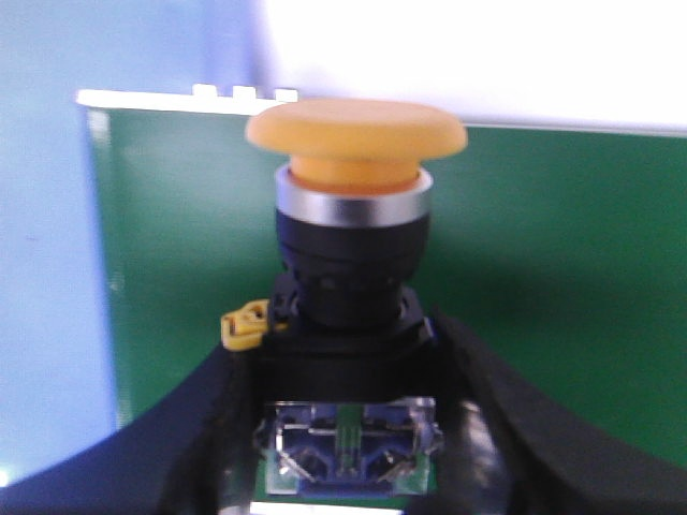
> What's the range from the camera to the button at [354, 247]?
around 3.8 inches
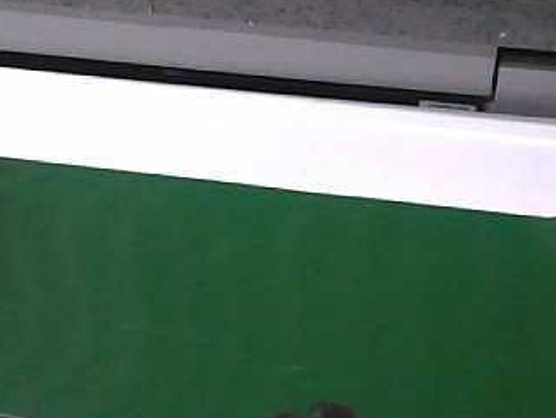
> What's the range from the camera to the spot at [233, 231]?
around 15.3 inches
